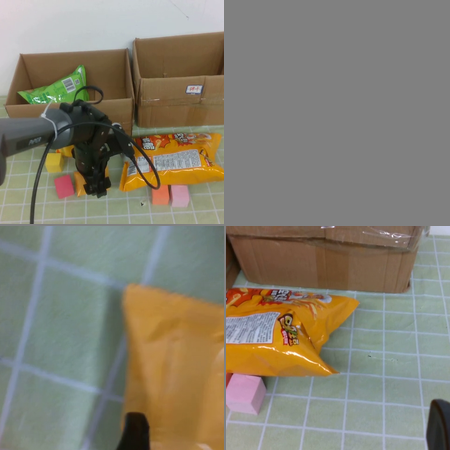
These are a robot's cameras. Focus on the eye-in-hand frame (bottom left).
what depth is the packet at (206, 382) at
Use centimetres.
around 15 cm
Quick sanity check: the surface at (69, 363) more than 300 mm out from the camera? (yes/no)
no
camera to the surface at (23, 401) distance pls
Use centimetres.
around 17 cm
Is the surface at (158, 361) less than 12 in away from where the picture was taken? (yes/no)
yes
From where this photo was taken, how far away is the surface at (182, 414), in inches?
around 6 in
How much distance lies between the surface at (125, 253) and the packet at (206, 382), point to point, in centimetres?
around 6 cm
